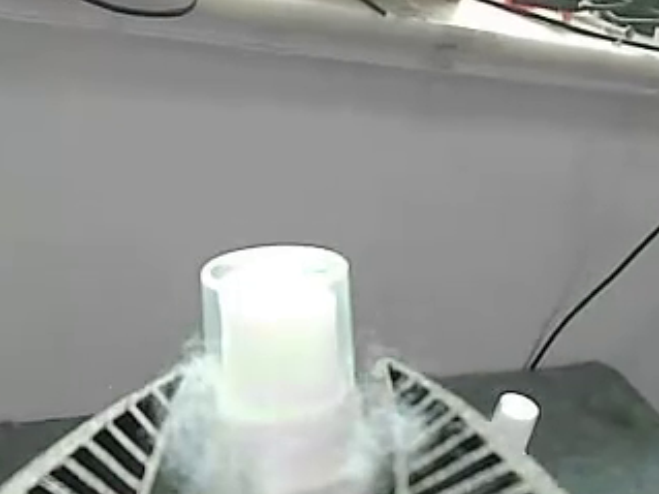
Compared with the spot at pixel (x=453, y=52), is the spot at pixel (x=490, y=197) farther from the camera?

yes

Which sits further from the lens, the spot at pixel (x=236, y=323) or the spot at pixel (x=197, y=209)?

the spot at pixel (x=197, y=209)

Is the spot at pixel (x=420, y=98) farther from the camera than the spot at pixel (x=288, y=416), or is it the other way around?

the spot at pixel (x=420, y=98)

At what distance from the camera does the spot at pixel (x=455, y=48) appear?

approx. 54.8 centimetres

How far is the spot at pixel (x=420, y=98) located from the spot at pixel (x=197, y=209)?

approx. 15.3 centimetres

